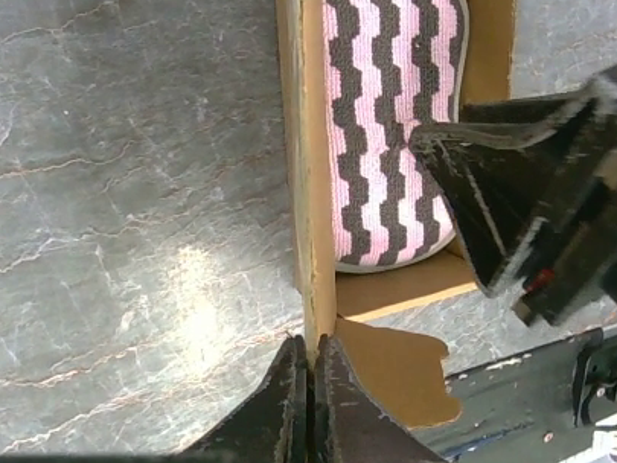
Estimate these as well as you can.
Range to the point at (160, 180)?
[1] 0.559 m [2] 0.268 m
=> 2
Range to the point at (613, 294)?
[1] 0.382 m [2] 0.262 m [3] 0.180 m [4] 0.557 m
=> 3
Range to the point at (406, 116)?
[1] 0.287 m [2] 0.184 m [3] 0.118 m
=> 1
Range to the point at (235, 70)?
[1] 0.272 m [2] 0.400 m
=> 1
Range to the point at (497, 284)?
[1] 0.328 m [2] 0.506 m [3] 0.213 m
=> 3
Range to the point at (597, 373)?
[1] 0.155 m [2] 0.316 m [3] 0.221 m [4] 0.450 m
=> 4
